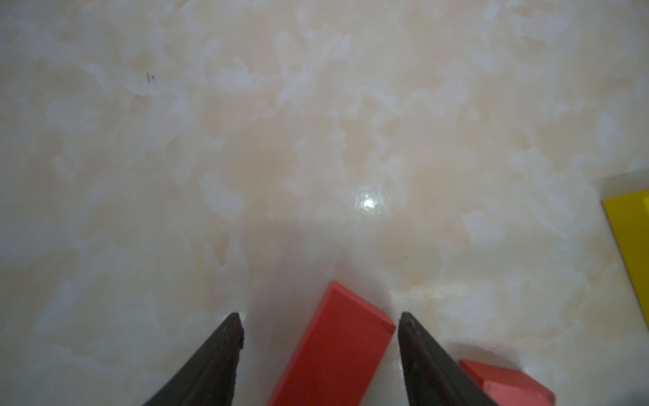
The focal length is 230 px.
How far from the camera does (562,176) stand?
11.1 cm

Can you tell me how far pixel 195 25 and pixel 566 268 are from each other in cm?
21.6

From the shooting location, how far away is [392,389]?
0.10 meters

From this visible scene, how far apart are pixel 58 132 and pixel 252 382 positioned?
14.8 centimetres

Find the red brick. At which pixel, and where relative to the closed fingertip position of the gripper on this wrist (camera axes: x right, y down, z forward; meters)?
(337, 351), offset (0.006, 0.004, -0.010)

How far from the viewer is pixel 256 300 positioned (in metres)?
0.10

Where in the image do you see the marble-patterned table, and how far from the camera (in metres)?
[316,123], 0.113 metres

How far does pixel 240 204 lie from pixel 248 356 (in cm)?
6.4

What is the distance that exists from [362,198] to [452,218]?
0.04m

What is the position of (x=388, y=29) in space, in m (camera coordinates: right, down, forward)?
(0.035, -0.082, 0.119)

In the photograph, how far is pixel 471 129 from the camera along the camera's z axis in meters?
0.11

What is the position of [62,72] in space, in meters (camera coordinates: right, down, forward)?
(-0.133, -0.060, 0.117)

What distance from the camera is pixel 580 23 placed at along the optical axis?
0.394 feet

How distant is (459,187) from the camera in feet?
0.36

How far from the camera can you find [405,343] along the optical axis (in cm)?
8.8

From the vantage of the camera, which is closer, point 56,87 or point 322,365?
point 322,365

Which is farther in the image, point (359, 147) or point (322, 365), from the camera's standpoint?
point (359, 147)

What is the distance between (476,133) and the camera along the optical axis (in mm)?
113

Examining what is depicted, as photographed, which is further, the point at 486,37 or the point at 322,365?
the point at 486,37
